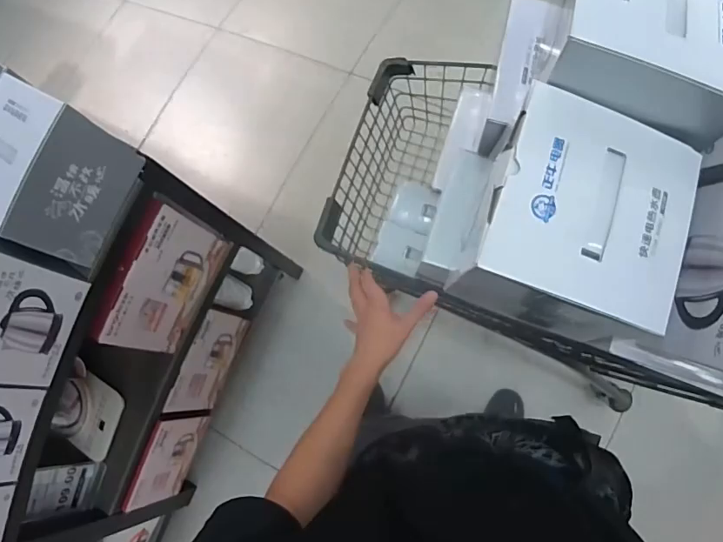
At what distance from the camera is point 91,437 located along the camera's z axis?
1.106 meters

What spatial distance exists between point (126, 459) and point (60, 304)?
58.3cm

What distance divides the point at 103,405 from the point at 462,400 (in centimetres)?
91.8

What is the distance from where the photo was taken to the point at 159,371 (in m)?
1.106

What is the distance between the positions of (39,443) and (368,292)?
0.665m

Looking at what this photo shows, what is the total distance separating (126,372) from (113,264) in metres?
0.366

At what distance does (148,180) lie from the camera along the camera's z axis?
797 mm

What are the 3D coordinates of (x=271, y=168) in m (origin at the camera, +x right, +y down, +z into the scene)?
(-0.306, -0.338, 1.758)

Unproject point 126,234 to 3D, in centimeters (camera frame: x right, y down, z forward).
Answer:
(-38.5, -5.4, 81.4)

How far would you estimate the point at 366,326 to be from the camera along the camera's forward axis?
2.117 feet

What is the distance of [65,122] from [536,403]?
4.434 ft

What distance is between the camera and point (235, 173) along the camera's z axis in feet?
5.796

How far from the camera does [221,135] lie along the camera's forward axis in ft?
6.027

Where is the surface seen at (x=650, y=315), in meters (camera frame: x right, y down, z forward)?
(0.248, 0.042, 0.415)

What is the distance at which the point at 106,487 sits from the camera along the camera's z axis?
110.2 centimetres

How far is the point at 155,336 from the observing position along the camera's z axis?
1.018 metres

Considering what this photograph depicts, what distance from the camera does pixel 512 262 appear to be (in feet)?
1.388

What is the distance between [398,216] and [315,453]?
457 mm
